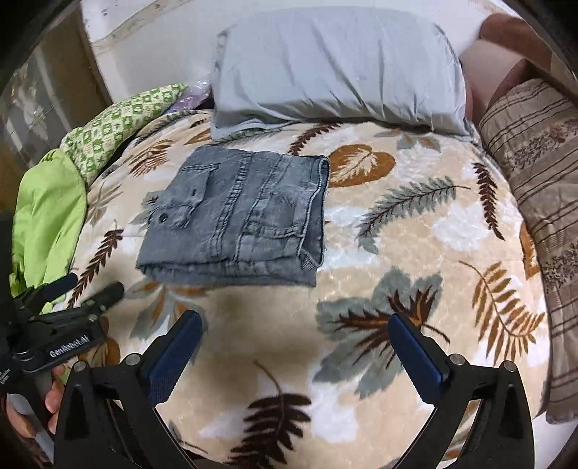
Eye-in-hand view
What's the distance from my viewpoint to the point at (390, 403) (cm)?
It's roughly 16.1 cm from the lens.

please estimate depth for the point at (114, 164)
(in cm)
Looks like 46.7 cm.

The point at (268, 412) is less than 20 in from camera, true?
yes

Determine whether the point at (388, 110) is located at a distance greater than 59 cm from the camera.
no

